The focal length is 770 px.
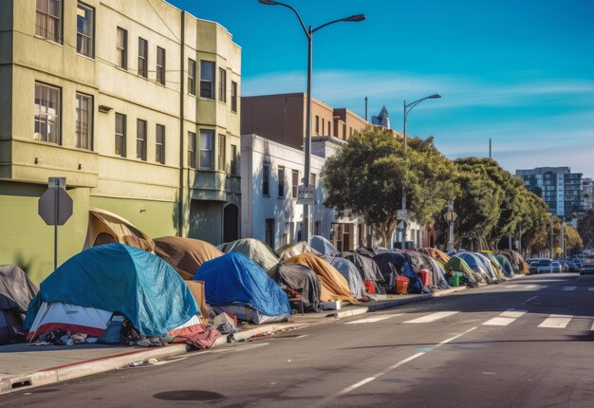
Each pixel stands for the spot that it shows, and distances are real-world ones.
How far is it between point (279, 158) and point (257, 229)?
489 centimetres

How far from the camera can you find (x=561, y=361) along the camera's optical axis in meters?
13.0

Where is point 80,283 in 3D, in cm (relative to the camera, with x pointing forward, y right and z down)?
(1577, -442, 161)

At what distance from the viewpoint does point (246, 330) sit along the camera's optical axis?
18094 mm

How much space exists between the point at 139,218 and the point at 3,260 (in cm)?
790

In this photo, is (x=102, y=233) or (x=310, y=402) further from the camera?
(x=102, y=233)

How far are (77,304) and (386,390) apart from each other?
304 inches

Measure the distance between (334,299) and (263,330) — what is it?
717 centimetres

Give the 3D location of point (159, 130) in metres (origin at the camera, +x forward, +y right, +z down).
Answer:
(30.22, -5.36, -2.87)

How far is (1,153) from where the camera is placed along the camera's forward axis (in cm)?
2072

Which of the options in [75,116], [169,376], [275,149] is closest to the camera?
[169,376]

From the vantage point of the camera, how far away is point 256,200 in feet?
126

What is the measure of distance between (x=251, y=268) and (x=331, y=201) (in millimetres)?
24947

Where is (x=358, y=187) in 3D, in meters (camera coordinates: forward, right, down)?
(43.12, 3.41, -0.93)

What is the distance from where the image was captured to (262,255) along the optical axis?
2675cm

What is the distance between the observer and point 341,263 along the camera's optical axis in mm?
27953

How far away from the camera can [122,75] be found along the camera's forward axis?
27.4 meters

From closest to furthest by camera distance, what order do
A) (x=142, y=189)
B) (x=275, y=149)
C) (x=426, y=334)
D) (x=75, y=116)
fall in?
(x=426, y=334) → (x=75, y=116) → (x=142, y=189) → (x=275, y=149)

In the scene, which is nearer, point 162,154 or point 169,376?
point 169,376

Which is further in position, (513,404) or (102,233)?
(102,233)

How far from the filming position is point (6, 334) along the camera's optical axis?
1521cm

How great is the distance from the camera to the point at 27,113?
2122 cm

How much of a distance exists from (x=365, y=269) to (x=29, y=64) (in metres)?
15.4
